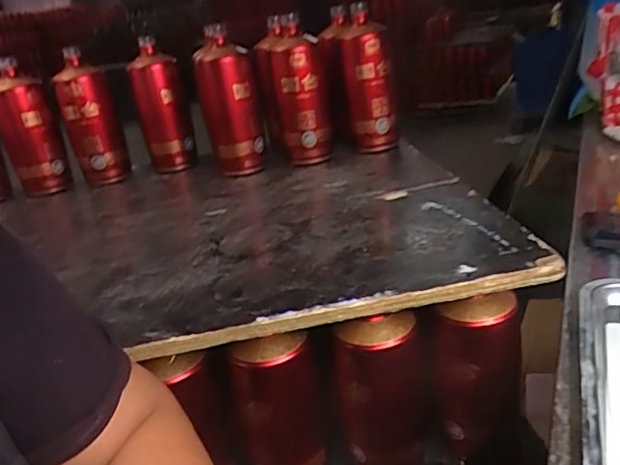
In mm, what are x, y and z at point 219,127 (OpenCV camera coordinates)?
(-137, -158, 811)

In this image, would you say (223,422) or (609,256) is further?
(609,256)

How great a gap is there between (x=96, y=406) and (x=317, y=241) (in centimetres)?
31.5

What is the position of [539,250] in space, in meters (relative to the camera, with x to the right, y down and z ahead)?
(0.198, 0.015, 0.463)

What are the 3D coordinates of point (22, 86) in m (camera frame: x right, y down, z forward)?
(-0.458, -0.233, 0.855)

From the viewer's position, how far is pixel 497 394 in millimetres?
490

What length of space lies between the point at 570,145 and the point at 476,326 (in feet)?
2.904

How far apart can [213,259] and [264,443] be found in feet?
0.608

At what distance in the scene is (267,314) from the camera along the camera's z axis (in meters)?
0.421

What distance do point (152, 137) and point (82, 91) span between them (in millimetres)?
127

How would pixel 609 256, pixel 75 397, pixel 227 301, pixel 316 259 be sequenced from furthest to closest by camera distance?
pixel 609 256, pixel 316 259, pixel 227 301, pixel 75 397

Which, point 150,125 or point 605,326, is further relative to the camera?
point 150,125

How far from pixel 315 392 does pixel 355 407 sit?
0.044 metres

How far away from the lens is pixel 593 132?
3.271ft

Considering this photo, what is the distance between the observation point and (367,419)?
0.530 m

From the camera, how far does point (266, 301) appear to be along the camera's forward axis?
441 millimetres

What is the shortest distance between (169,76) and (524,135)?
2206 millimetres

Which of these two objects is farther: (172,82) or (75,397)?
(172,82)

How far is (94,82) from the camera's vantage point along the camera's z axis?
2.824ft

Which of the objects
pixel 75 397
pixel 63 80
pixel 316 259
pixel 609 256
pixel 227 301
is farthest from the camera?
pixel 63 80

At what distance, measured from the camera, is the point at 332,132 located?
0.918 meters

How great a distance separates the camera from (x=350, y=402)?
525 millimetres

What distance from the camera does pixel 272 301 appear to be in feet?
1.445
